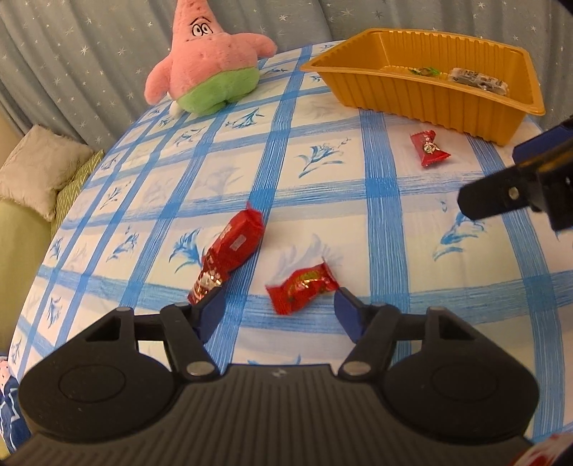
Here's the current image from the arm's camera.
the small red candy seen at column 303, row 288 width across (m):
0.022
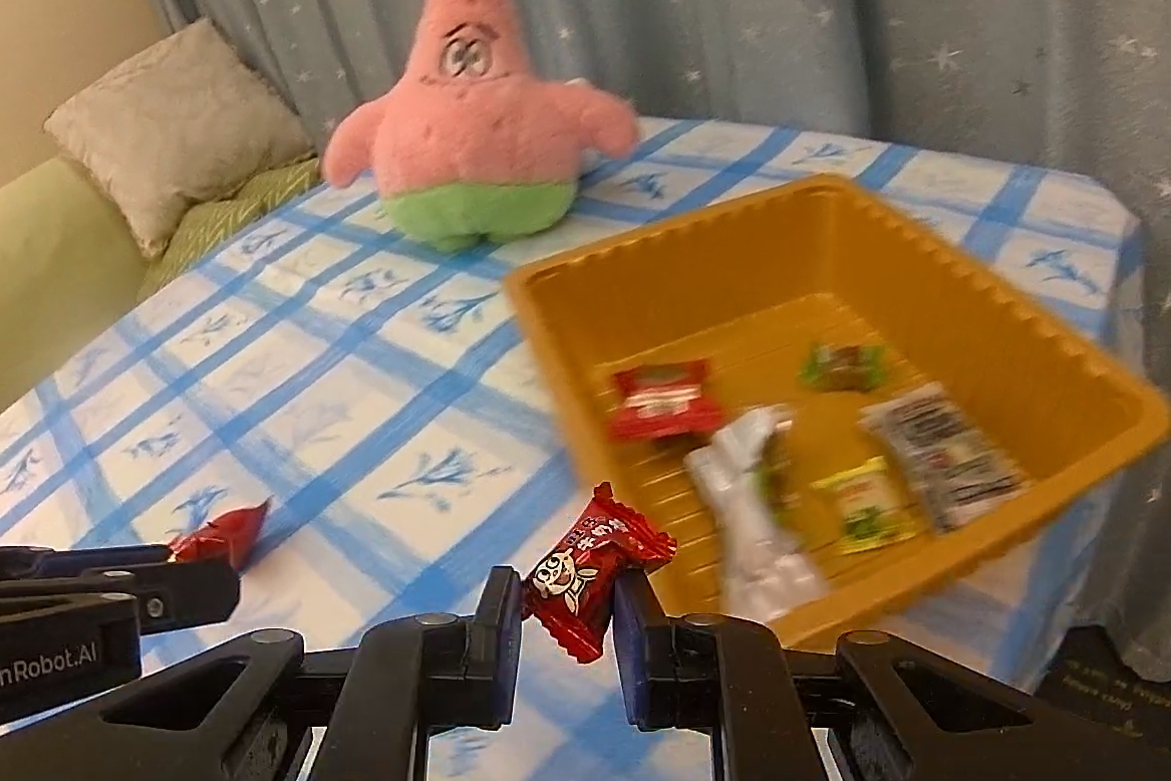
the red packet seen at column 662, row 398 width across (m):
0.043
